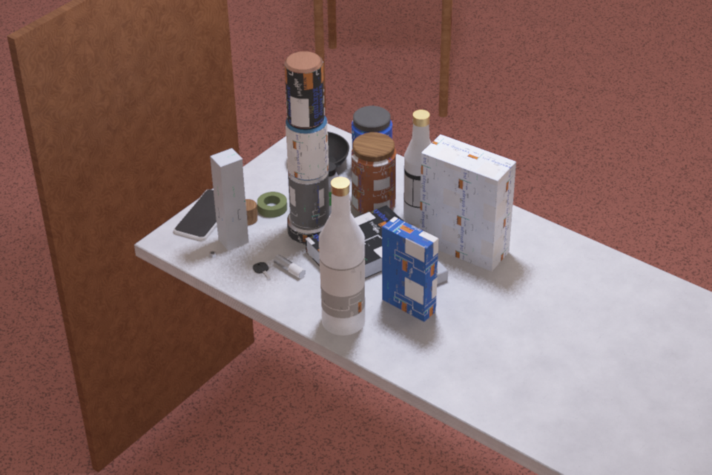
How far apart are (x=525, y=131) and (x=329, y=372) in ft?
3.890

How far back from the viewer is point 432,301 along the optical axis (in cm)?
239.6

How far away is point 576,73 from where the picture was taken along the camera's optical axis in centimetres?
447.5

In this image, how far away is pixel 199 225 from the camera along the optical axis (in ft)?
8.556

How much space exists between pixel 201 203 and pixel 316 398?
863mm

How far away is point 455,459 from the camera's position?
126.24 inches

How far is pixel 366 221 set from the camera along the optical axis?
8.433 ft

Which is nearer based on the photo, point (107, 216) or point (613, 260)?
point (613, 260)

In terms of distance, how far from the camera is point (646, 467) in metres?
2.143

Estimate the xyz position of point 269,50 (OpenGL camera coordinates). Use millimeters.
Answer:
(-289, 626, -4610)

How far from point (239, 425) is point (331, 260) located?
1.121 metres

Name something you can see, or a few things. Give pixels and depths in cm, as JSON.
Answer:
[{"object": "can", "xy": [307, 151], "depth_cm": 243.9}]

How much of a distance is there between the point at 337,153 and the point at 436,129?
58.97 inches

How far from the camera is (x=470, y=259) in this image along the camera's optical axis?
2.519 metres

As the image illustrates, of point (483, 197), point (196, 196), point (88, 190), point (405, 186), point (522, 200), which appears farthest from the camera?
point (522, 200)

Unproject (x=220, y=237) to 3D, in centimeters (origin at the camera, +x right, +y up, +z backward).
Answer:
(-25.2, 0.1, -256.9)

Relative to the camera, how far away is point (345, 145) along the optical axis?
276.5cm
